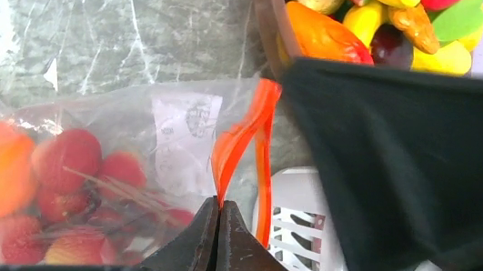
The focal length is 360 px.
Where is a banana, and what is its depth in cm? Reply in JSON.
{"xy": [362, 21], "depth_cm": 37.8}
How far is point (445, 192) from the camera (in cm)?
9.3
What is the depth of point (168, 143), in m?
0.375
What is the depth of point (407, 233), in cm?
9.6
